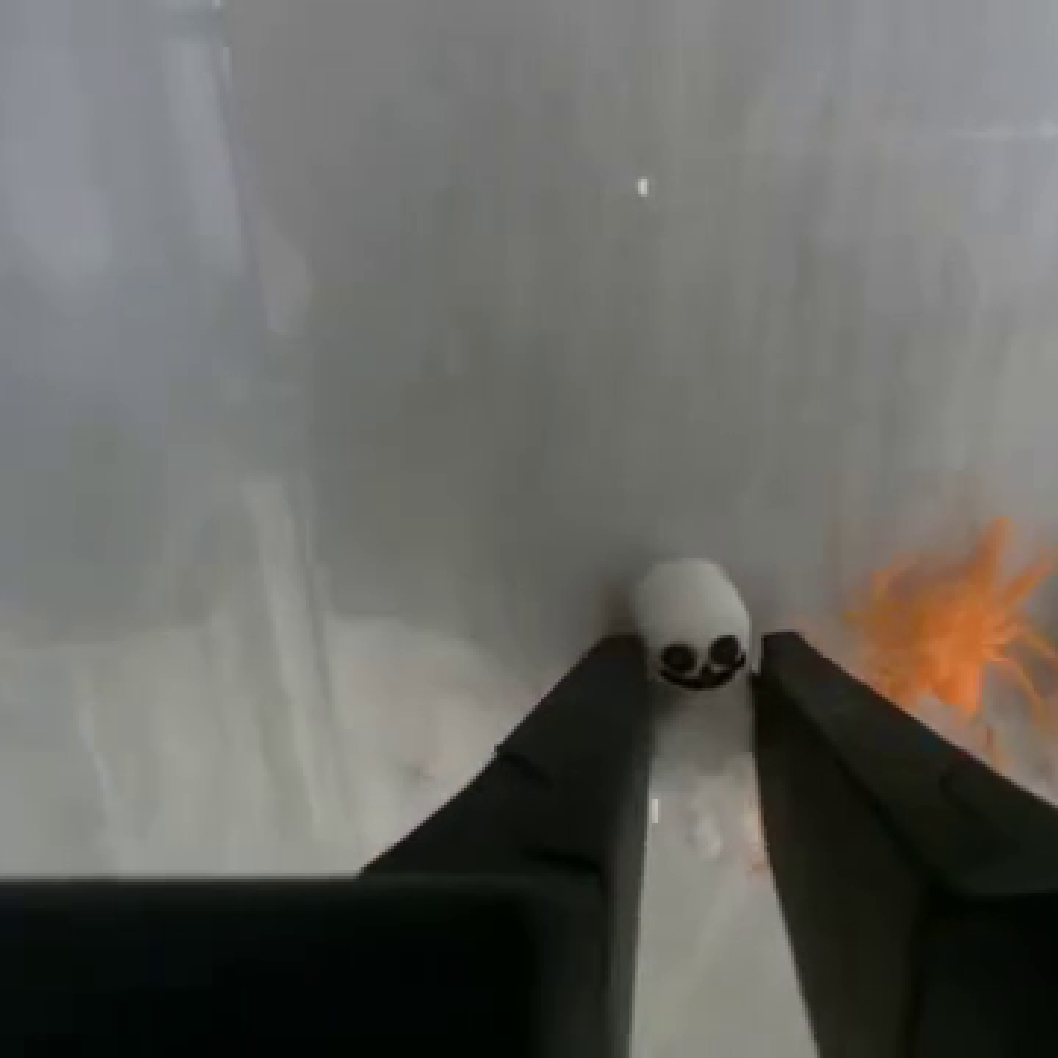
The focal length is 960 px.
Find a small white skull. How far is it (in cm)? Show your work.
Position in the image: (695, 624)
Endpoints: (670, 561), (716, 686)
Span in pixels = √((716 − 670)² + (686 − 561)²) = 133 px
Physical span ≈ 1.4 cm
Depth = focal length × physical span / span in pixels = 960 × 1.4 / 133 = 10.1 cm
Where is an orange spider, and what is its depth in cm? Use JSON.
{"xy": [965, 624], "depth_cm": 11.3}
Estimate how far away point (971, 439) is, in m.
0.105
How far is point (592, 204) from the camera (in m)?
0.089
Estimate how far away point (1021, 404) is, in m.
0.105
